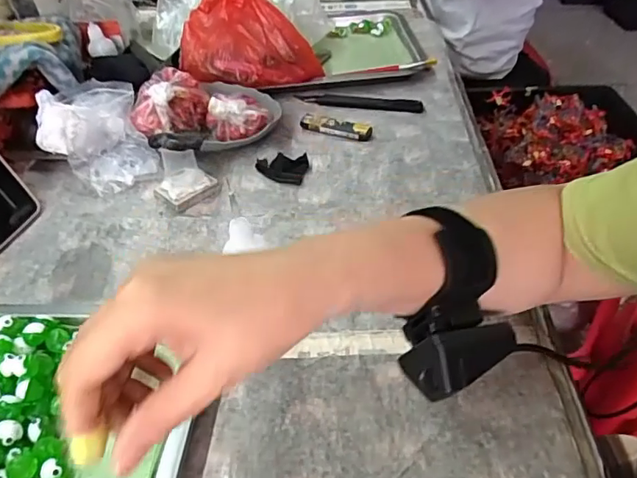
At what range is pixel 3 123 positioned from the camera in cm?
53.3

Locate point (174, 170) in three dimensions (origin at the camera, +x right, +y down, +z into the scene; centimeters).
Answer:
(-14.1, -6.7, 51.2)

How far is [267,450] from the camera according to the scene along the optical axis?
0.314 metres

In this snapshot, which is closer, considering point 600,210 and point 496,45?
point 600,210

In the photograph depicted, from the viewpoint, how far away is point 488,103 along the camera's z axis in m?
1.002

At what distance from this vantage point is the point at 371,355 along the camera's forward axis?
0.358 m

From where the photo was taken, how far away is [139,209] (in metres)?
0.492

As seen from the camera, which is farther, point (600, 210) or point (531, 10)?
point (531, 10)

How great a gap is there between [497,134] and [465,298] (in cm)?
69.9

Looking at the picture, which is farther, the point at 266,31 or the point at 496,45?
the point at 496,45

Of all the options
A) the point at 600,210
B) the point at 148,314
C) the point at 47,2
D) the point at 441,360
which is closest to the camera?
the point at 148,314

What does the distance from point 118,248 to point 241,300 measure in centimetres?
27.6

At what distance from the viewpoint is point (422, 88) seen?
623 millimetres

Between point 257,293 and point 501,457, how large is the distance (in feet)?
0.604

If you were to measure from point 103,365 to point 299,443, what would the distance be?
0.509ft

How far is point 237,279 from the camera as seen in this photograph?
222mm

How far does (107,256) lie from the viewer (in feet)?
1.469

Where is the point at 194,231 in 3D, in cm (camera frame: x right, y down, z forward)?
(-11.0, -0.7, 46.5)

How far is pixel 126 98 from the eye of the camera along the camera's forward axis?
0.540 m

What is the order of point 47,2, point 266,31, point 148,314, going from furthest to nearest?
point 47,2, point 266,31, point 148,314

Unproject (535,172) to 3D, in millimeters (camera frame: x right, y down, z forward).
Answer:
(361, -111, 870)

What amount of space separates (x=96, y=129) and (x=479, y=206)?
1.247 ft

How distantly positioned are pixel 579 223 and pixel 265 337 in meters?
0.200
